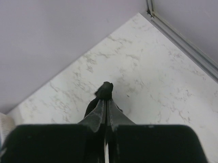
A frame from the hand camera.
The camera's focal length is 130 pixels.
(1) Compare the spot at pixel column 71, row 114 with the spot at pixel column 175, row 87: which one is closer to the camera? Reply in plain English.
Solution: That would be the spot at pixel column 175, row 87.
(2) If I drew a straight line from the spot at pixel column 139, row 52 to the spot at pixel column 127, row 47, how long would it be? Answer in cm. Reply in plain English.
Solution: My estimate is 6.8 cm.
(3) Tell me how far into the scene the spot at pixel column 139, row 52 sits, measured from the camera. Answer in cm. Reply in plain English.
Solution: Around 60.1 cm.
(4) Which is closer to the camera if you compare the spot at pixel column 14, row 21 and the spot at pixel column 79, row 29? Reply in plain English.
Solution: The spot at pixel column 14, row 21 is closer to the camera.
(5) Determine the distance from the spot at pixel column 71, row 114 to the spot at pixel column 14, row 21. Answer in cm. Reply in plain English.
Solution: They're about 43.9 cm apart.
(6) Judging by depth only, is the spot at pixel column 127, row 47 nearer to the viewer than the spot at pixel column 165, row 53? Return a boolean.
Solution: False
